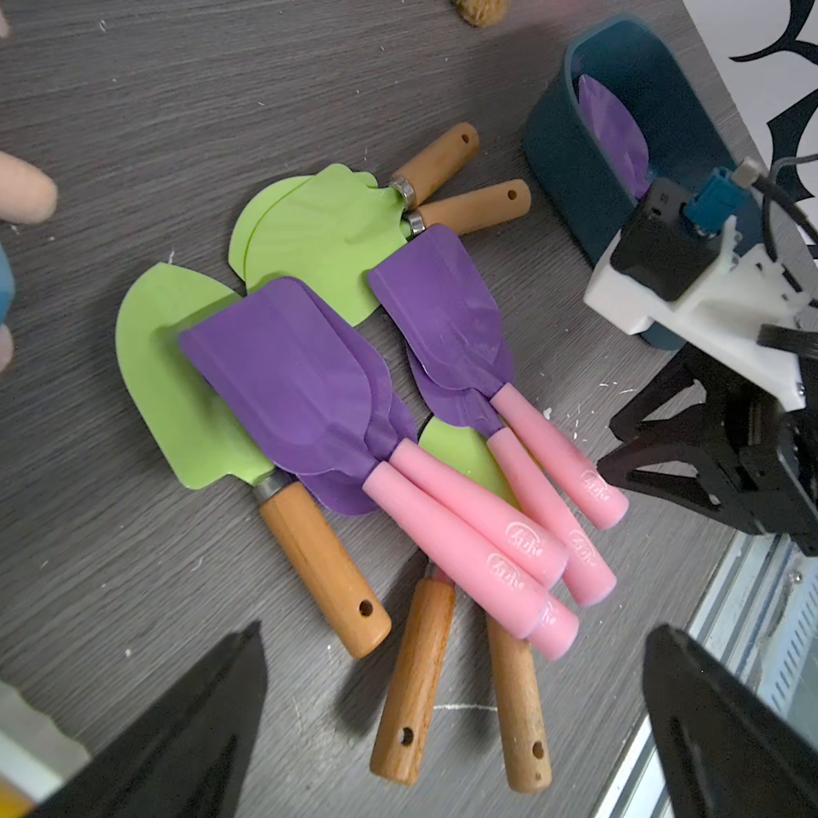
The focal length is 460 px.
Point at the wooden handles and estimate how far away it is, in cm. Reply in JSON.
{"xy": [324, 572], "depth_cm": 20.5}
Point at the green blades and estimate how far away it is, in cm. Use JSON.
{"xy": [173, 373], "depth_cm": 20.1}
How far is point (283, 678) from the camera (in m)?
0.21
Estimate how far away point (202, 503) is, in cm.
21.1
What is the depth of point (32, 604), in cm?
17.7
